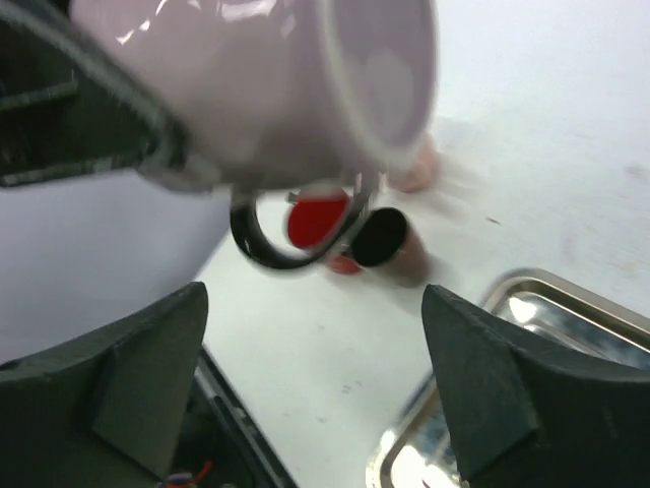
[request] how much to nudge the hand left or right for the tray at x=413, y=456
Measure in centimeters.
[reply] I'd say 8.5 centimeters right.
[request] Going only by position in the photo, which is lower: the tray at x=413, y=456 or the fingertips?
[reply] The tray at x=413, y=456 is lower in the photo.
